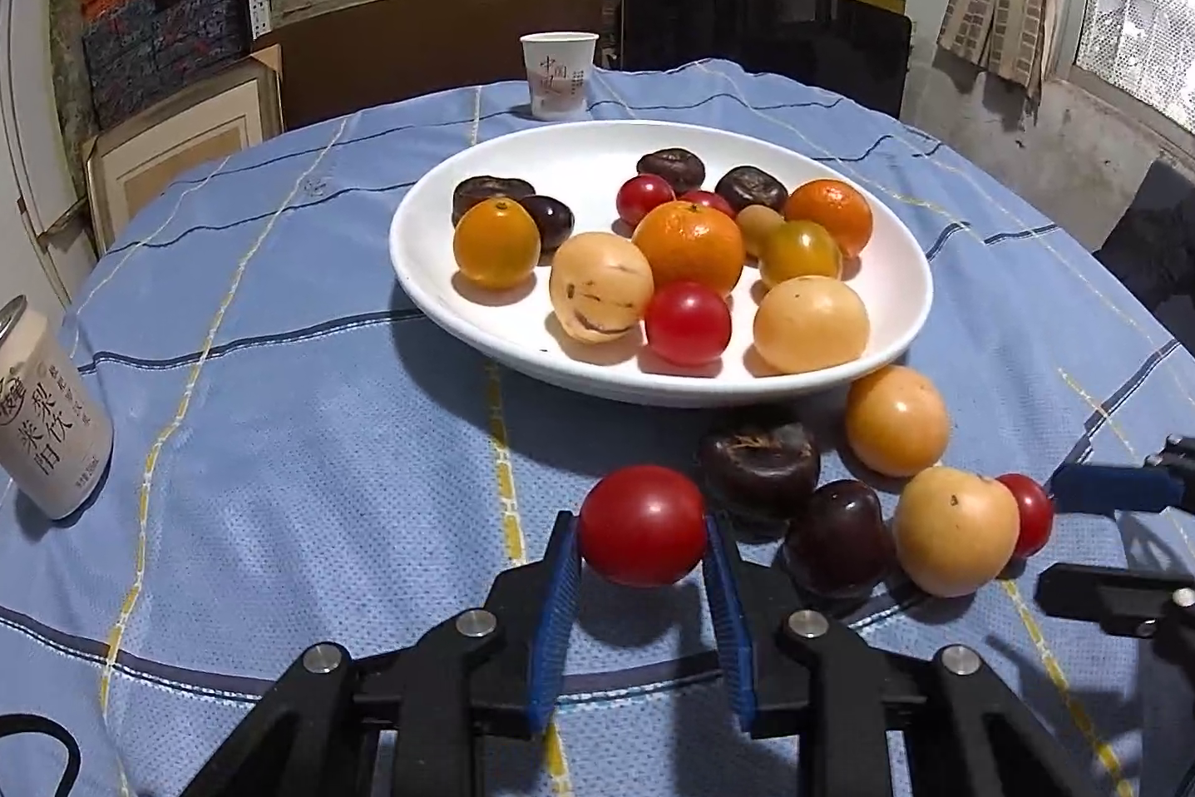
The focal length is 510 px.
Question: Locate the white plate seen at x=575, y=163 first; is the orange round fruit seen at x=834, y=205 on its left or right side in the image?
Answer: right

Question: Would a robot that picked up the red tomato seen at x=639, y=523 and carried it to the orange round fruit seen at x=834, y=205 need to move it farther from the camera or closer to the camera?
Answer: farther

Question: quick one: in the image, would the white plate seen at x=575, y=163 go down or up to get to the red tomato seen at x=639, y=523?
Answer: down

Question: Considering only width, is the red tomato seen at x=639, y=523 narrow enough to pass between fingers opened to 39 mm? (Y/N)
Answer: Y

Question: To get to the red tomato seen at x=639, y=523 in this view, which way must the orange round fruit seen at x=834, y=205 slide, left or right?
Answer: left

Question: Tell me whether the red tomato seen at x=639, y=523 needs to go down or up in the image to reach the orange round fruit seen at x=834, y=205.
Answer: up

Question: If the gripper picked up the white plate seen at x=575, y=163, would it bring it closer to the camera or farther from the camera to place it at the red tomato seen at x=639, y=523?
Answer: closer

